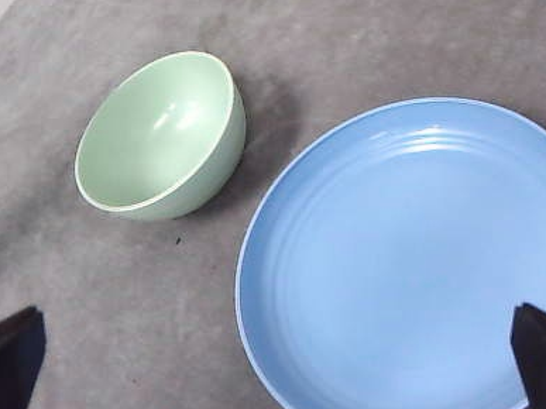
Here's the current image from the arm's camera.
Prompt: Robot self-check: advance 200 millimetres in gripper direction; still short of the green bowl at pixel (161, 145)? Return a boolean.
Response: True

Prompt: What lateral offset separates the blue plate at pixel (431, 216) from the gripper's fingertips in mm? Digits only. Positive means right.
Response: 86

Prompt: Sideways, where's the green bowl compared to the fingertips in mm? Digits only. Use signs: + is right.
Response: -96

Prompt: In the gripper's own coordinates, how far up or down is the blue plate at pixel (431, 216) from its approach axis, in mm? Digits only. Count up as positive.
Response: -81

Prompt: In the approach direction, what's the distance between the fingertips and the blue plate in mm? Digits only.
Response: 222

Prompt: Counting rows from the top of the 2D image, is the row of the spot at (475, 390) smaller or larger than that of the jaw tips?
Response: Larger

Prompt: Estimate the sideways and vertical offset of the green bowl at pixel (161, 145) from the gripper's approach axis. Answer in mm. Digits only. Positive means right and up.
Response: -96, -96

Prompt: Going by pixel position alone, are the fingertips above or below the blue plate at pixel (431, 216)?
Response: Below

